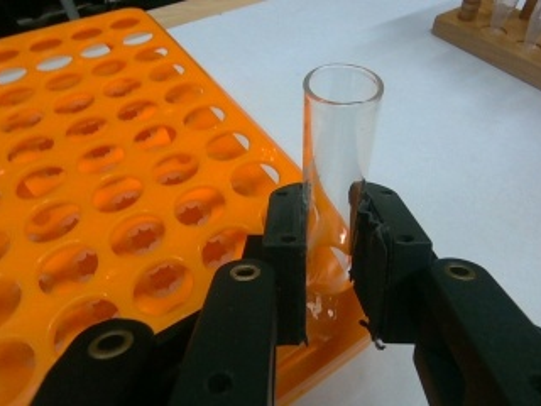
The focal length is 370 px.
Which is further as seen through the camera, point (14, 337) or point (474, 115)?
point (474, 115)

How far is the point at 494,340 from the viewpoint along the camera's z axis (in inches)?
2.01

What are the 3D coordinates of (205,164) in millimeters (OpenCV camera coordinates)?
(-25, -15, 144)

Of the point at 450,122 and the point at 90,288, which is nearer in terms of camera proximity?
the point at 90,288

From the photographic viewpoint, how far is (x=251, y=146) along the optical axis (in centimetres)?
15.0

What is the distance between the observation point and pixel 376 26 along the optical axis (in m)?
0.315

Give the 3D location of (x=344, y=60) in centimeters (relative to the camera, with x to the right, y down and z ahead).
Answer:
(5.7, -11.1, 28.0)

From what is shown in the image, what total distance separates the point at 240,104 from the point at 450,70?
0.159 m

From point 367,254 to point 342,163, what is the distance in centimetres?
2.7

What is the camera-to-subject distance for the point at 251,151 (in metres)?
0.149

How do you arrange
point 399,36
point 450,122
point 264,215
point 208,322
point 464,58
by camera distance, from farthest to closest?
point 399,36 > point 464,58 > point 450,122 > point 264,215 > point 208,322

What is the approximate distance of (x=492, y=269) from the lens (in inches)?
6.28

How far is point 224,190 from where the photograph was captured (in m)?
0.135

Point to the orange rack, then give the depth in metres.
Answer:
(65, 195), 0.139 metres

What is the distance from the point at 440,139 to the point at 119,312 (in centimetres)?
19.6

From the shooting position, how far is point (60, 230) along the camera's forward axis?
0.132 meters

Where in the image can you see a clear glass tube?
(342, 159)

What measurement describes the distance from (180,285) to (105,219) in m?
0.038

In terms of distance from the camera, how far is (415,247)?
72mm
